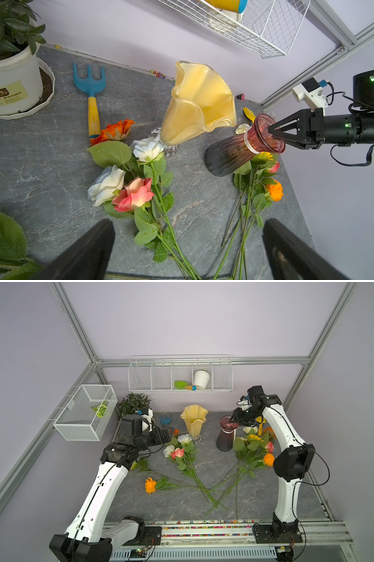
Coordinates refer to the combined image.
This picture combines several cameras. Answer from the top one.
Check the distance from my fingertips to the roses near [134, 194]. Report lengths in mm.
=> 249 mm
